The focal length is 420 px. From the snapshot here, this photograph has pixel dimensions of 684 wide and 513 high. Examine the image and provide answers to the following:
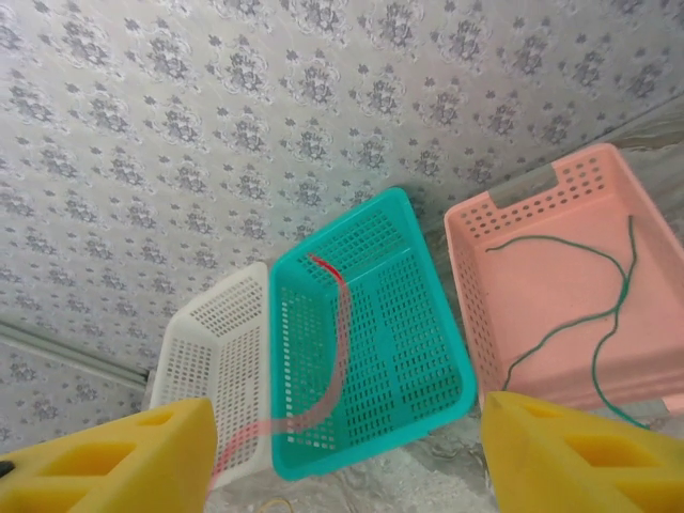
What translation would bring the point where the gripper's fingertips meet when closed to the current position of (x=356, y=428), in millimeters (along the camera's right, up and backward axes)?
(17, -197, -473)

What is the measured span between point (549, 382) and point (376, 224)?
32.5 cm

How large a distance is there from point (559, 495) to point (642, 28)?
0.622 meters

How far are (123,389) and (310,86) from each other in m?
0.839

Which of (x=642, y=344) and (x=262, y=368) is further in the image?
(x=262, y=368)

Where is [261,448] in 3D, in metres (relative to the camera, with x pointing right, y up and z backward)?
(-0.102, -0.237, -0.514)

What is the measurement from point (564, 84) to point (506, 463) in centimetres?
58.8

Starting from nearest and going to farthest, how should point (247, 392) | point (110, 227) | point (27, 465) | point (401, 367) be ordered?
point (27, 465)
point (401, 367)
point (110, 227)
point (247, 392)

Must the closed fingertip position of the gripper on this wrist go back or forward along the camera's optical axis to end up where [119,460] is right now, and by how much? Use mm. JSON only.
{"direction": "back", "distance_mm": 22}

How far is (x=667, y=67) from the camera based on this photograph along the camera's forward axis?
53.3 cm

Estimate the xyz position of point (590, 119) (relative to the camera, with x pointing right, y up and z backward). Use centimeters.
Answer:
(34.7, 19.4, -58.0)

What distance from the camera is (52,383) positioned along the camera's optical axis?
2.786 ft

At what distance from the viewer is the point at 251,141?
1.859ft

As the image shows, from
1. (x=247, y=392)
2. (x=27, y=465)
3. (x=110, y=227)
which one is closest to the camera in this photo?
(x=27, y=465)

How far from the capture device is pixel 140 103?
0.514 metres

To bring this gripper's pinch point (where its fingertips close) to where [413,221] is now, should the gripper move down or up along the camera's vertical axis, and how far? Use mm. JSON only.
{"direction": "up", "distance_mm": 83}

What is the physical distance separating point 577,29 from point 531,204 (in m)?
0.211

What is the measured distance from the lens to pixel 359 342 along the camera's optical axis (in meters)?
0.640

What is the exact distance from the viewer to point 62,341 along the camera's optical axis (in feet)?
2.895

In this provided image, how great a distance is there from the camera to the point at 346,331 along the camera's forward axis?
667 millimetres

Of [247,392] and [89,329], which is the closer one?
[247,392]

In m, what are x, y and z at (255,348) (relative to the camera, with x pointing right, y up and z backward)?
(-0.162, -0.170, -0.772)

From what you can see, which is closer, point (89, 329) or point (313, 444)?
point (313, 444)

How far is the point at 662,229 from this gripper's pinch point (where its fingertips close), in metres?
0.427

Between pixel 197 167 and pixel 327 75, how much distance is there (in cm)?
22.6

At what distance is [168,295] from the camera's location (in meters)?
0.800

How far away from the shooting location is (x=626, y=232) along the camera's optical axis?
1.603ft
